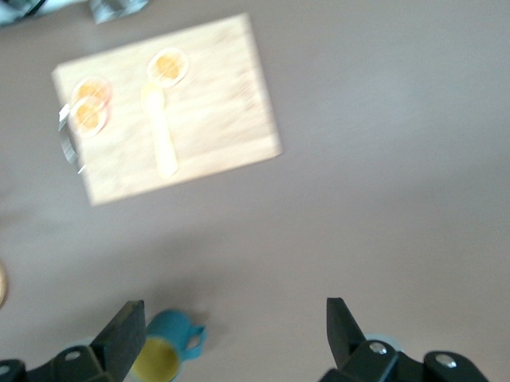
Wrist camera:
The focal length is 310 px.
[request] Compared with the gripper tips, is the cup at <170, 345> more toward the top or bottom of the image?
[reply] bottom
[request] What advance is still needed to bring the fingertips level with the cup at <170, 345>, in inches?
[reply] approximately 10.8 in
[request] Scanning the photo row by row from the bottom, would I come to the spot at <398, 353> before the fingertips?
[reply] yes
